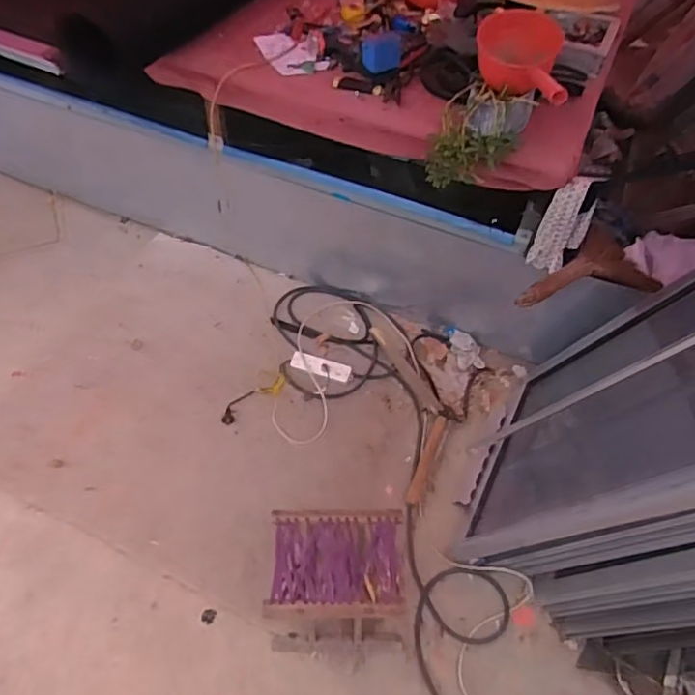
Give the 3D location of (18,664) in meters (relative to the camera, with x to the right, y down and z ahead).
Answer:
(-0.738, 0.712, 1.320)

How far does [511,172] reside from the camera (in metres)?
1.36

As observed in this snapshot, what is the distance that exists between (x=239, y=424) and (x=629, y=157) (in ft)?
6.67

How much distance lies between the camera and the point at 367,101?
1475 millimetres

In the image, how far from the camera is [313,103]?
1511mm

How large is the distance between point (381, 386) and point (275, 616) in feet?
2.64

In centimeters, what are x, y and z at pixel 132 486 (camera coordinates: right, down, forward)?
(-57.1, 37.1, 156.8)

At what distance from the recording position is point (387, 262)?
1976 millimetres

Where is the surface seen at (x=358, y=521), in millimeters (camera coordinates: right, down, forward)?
(23, 384, 1300)

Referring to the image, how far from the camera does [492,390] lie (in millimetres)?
1844

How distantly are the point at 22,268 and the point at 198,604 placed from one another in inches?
53.16

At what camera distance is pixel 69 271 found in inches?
81.00

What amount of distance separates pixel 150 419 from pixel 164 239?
28.64 inches

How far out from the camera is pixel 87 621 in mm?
1380

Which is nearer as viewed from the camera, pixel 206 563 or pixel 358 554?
pixel 358 554

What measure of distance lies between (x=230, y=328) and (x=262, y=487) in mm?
566

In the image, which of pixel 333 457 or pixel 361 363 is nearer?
pixel 333 457

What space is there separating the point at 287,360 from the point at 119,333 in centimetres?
55.2

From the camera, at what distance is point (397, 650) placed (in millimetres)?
1384

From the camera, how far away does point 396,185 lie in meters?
2.08

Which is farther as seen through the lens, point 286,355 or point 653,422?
point 286,355

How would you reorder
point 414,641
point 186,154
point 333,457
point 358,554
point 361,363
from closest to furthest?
1. point 358,554
2. point 414,641
3. point 333,457
4. point 361,363
5. point 186,154

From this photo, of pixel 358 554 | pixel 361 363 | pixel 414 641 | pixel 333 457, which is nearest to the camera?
pixel 358 554
